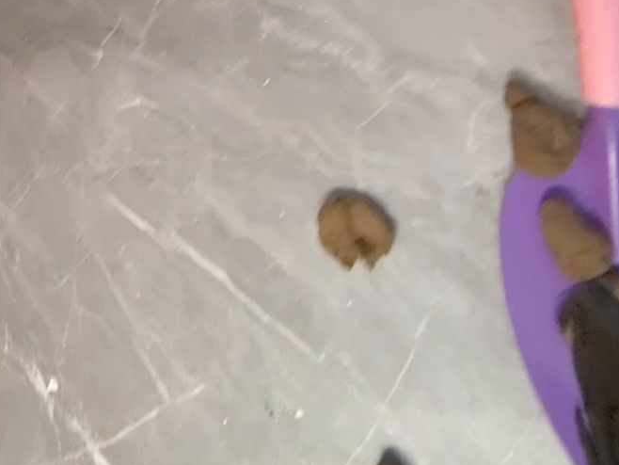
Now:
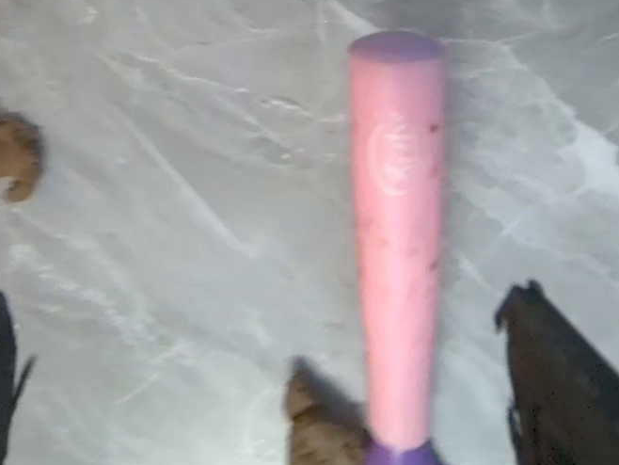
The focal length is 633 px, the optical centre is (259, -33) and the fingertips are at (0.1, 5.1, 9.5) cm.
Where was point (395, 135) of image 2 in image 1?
out of view
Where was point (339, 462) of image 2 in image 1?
[557, 134]
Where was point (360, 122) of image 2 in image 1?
out of view
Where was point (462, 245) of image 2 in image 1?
out of view
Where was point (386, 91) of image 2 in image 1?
out of view
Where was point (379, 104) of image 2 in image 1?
out of view
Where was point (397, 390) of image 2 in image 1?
[607, 55]
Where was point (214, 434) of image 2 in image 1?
[443, 141]
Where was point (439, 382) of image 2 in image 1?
out of view
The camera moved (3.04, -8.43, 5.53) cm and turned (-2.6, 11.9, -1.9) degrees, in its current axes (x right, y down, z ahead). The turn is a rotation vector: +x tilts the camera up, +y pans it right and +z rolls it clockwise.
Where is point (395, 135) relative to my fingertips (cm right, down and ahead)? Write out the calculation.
Same point in image 1: out of view, so can't triangulate
Estimated depth ≈ 16.0 cm
Right of the camera ≈ 3.4 cm
Down from the camera ≈ 4.0 cm
From the fingertips = (right, down, depth) - fingertips = (3.4, 4.0, 16.0) - (0.1, 5.1, 9.5) = (3.3, -1.1, 6.5) cm
Is that point where the fingertips would close? no
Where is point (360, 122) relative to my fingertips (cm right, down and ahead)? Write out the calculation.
Same point in image 1: out of view, so can't triangulate
Estimated depth ≈ 16.5 cm
Right of the camera ≈ 2.6 cm
Down from the camera ≈ 3.8 cm
From the fingertips = (right, down, depth) - fingertips = (2.6, 3.8, 16.5) - (0.1, 5.1, 9.5) = (2.5, -1.3, 7.0) cm
Is that point where the fingertips would close? no
